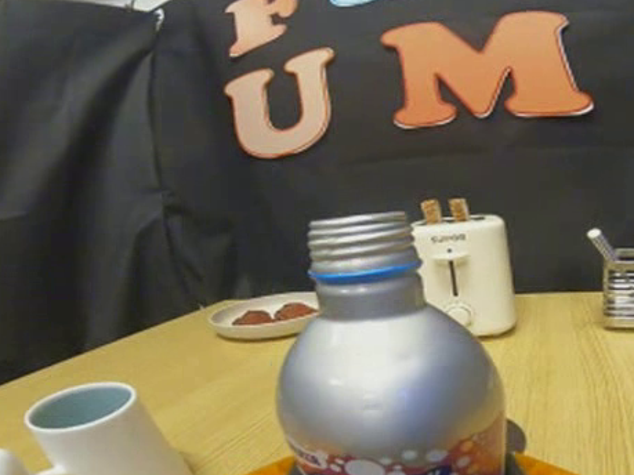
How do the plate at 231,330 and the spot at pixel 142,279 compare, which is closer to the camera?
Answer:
plate at 231,330
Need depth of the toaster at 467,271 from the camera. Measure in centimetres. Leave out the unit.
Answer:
49.9
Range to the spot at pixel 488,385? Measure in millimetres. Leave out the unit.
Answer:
106
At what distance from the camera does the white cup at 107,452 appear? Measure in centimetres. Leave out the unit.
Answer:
20.4
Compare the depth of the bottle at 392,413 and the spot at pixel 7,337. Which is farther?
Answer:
spot at pixel 7,337
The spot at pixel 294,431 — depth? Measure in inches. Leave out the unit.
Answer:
4.3
